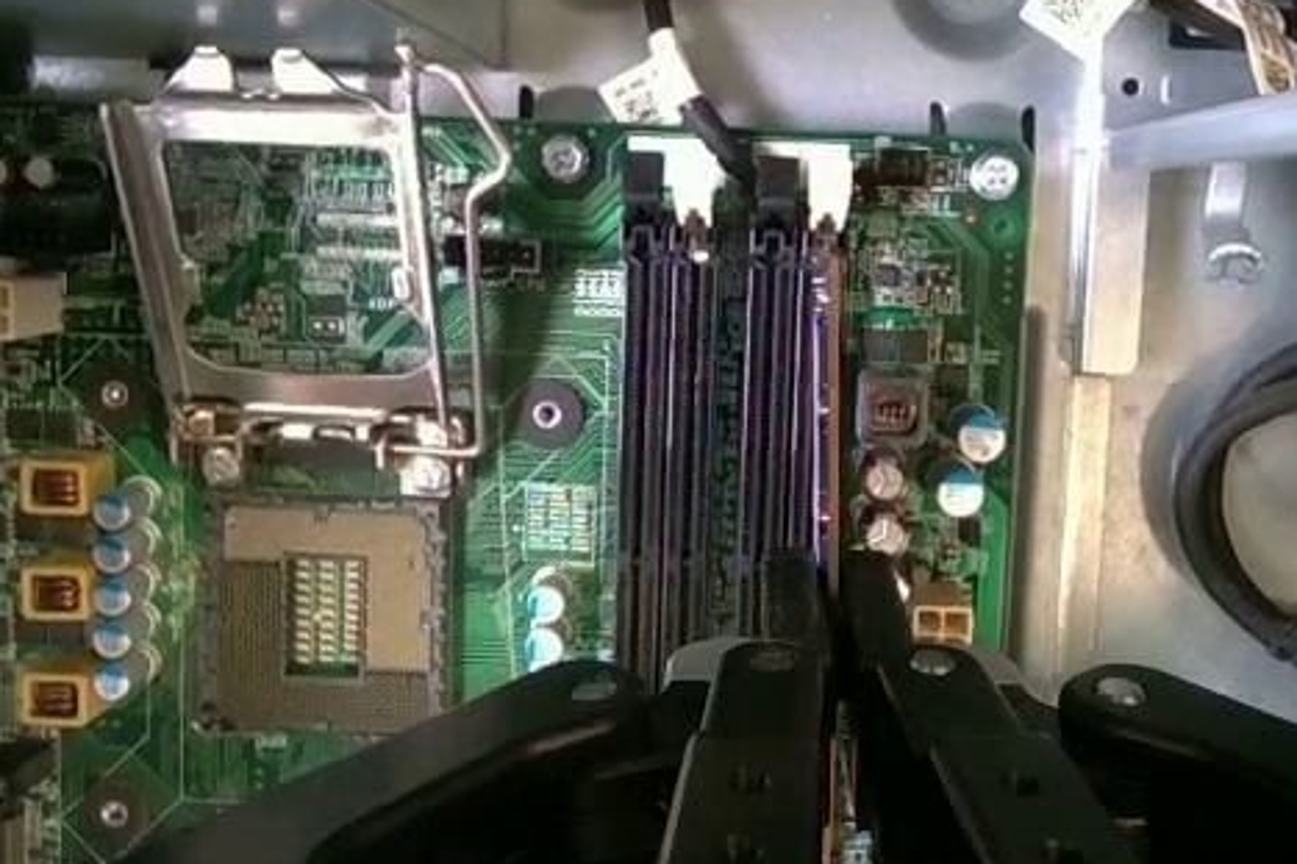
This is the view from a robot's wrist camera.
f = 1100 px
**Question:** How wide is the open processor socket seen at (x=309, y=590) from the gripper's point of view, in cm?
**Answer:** 3.9

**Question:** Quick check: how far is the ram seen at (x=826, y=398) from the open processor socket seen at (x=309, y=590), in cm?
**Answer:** 9.5

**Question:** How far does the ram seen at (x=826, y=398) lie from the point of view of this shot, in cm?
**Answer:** 17.4

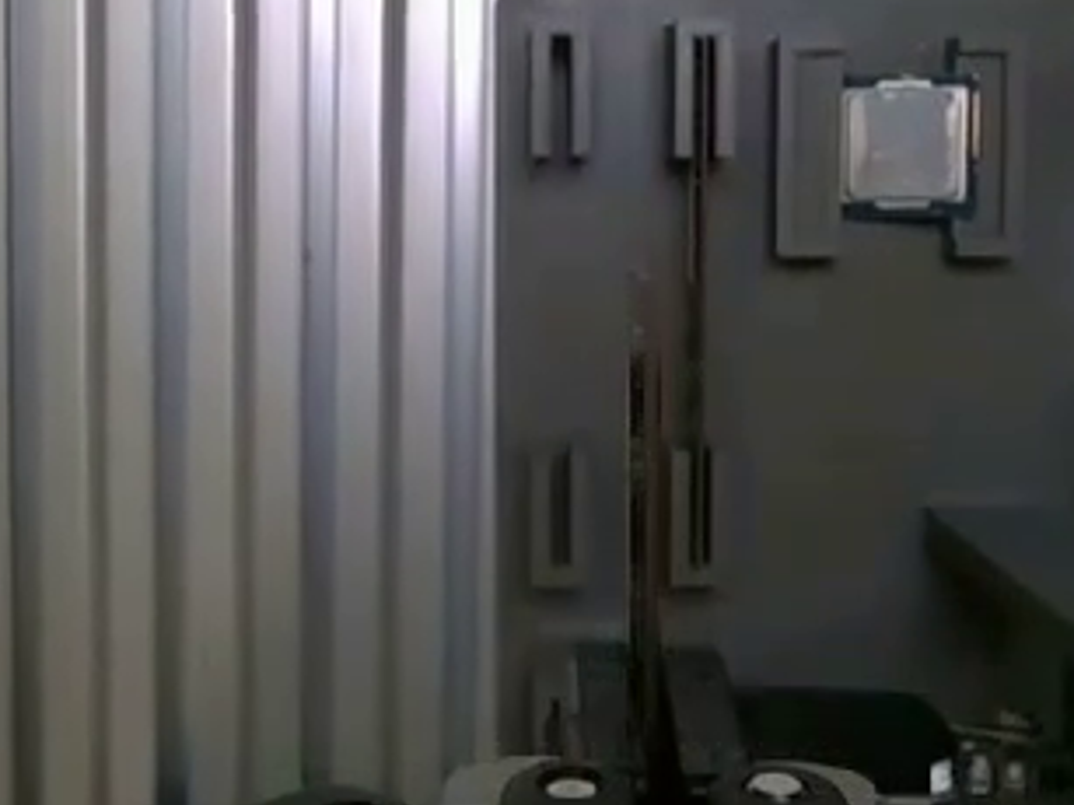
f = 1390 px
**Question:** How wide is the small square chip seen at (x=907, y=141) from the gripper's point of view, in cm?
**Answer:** 3.5

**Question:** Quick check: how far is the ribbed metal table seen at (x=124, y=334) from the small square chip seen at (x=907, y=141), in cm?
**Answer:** 21.4

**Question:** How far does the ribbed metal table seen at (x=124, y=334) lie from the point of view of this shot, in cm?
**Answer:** 37.3

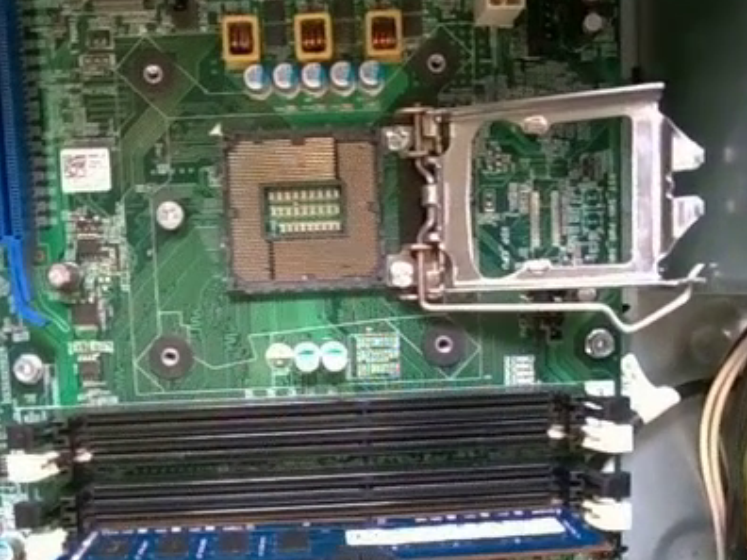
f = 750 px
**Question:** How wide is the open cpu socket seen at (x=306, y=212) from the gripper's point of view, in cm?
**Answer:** 3.9

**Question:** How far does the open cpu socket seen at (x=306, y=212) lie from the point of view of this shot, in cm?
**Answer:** 19.9

